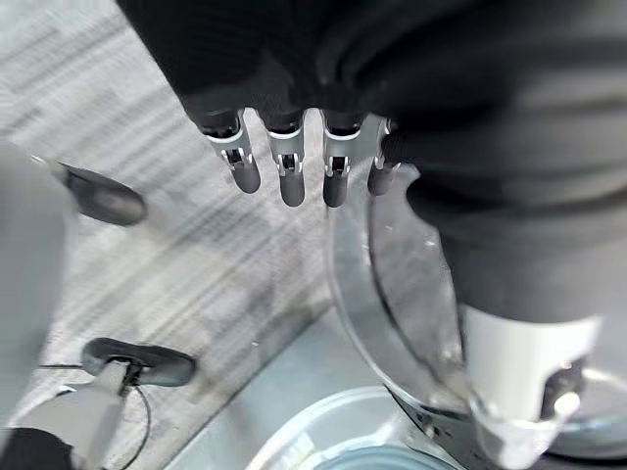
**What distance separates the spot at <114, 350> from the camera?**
about 48.5 cm

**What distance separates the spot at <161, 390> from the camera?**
about 54.9 cm

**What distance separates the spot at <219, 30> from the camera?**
about 5.8 cm

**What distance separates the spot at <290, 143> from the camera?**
about 14.5 cm

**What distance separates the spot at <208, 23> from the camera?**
about 5.7 cm

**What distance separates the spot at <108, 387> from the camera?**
about 45.8 cm

